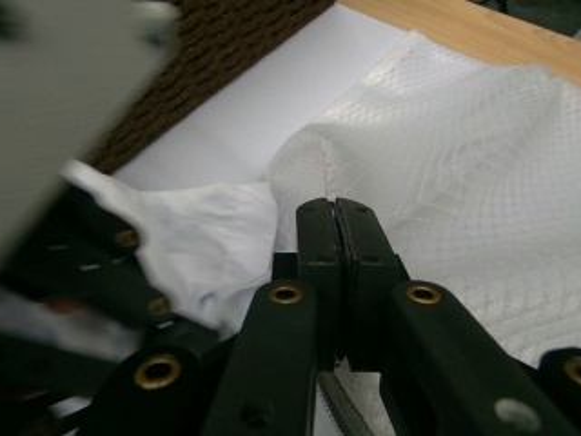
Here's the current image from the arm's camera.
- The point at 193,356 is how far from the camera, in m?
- 0.06 m
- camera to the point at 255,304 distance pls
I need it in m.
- 0.07 m
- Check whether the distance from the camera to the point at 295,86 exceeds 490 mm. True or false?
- false
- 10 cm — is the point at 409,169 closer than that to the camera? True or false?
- false
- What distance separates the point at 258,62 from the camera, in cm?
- 34 cm
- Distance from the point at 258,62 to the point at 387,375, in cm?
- 31 cm
